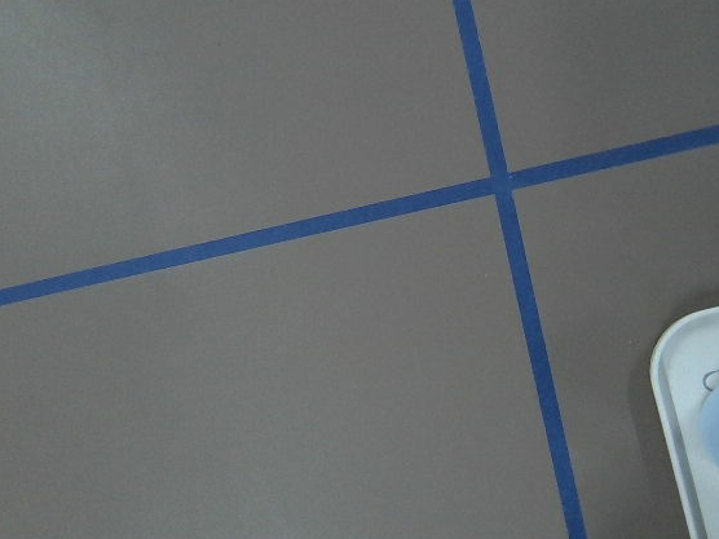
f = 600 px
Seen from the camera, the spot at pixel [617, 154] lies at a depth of 331 mm.
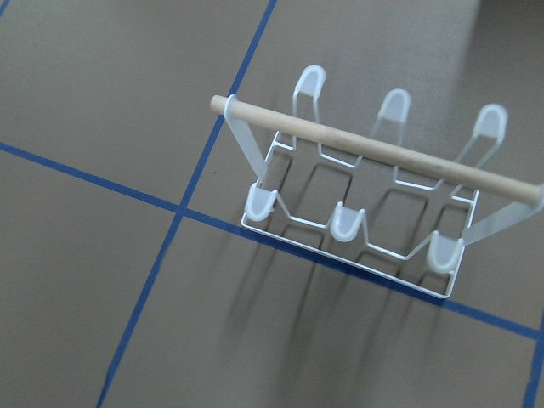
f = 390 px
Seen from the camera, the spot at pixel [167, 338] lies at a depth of 429 mm.
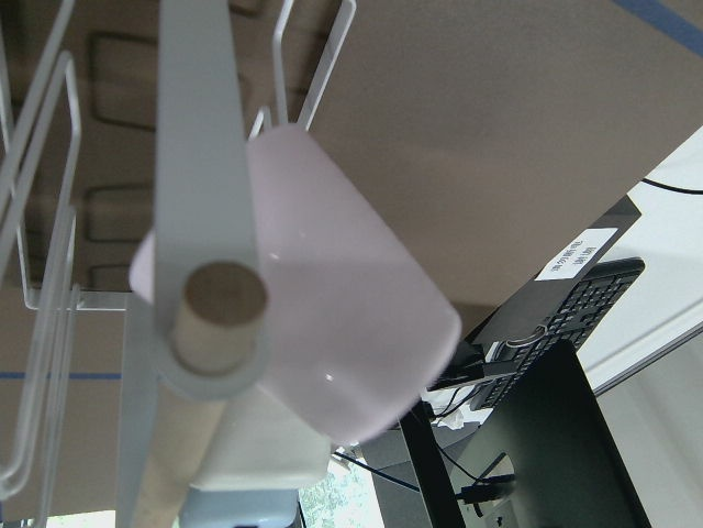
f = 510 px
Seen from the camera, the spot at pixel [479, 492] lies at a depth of 674 mm.
